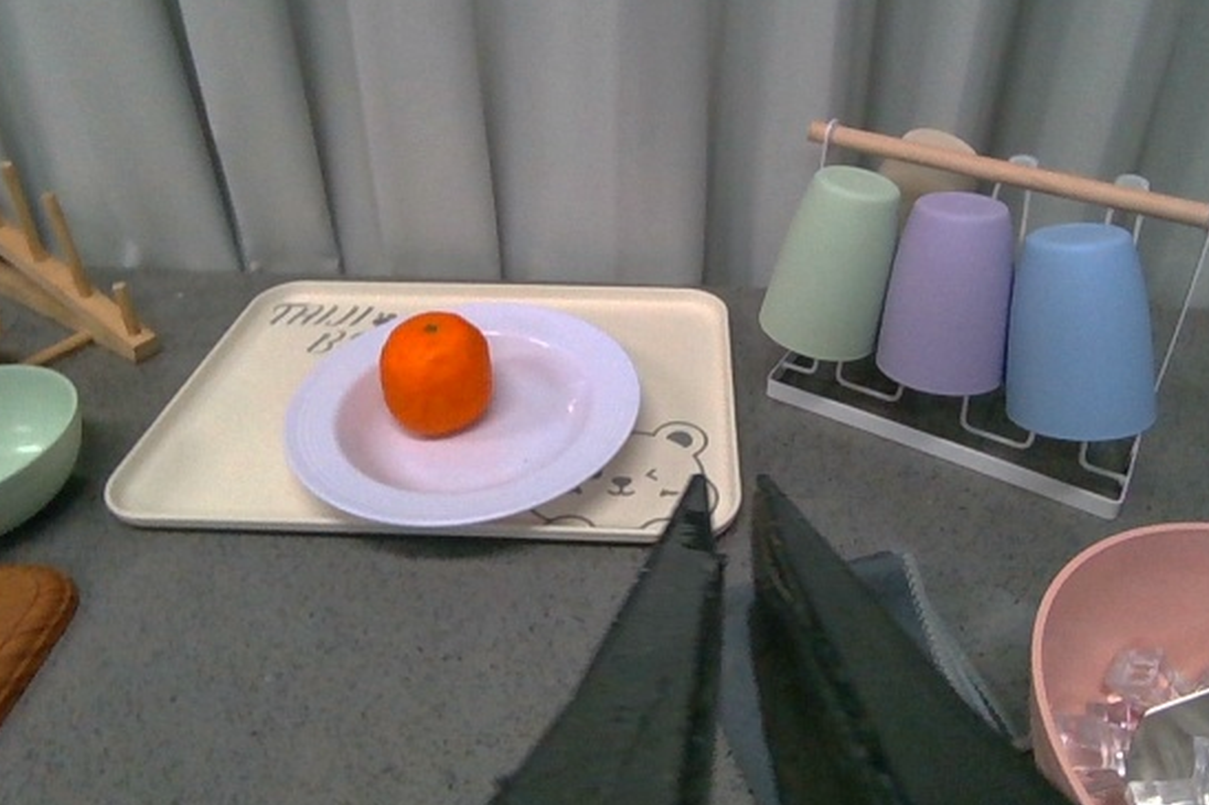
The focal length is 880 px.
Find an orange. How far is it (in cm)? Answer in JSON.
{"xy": [433, 365], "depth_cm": 54.2}
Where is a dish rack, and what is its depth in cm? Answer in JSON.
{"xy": [969, 433], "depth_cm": 57.1}
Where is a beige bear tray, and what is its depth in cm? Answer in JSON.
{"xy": [208, 466], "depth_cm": 56.0}
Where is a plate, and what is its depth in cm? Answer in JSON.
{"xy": [561, 411], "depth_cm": 59.2}
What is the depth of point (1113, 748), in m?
0.344
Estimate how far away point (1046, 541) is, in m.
0.503
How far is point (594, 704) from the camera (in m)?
0.066
